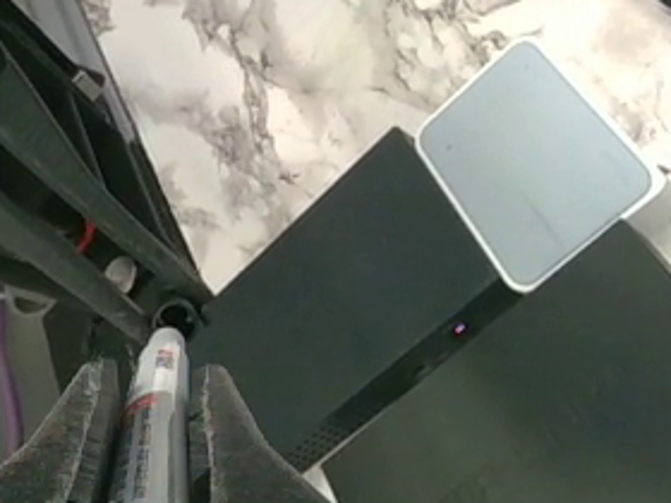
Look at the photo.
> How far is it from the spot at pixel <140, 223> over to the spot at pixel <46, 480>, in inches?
6.3
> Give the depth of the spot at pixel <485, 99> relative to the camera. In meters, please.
0.419
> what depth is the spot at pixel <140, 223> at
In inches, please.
9.7
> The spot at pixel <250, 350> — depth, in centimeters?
45.3
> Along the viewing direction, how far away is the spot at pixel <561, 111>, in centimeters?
39.4
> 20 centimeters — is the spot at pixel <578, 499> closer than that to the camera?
No.
